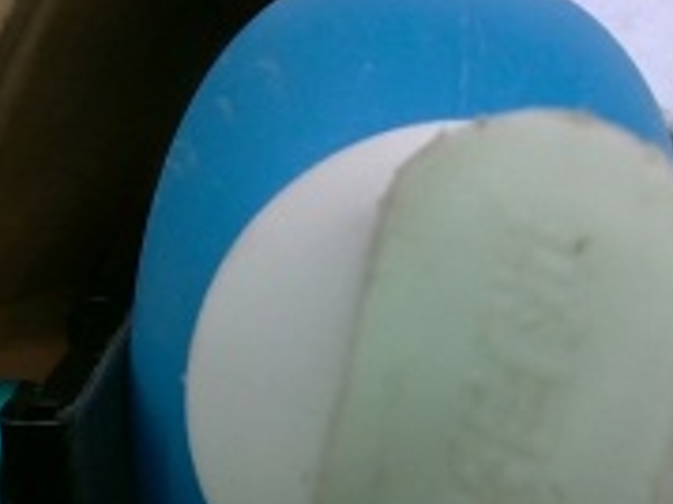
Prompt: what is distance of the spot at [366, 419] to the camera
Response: 2.4 in

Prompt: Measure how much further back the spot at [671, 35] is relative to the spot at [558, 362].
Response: 8.6 in

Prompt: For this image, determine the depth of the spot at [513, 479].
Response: 2.4 in

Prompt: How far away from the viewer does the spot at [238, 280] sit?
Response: 2.6 in

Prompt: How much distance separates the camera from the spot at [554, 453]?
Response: 2.4 in

